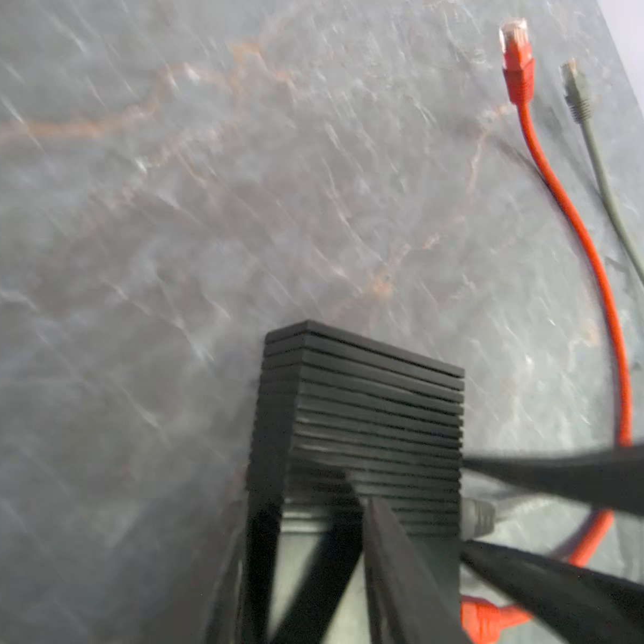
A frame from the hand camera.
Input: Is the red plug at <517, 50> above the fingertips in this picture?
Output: yes
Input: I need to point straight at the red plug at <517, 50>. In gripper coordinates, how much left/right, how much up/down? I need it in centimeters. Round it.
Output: 12 cm to the right, then 12 cm up
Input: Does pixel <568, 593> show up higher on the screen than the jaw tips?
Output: no
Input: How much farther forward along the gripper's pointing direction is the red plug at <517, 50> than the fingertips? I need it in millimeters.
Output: 175 mm
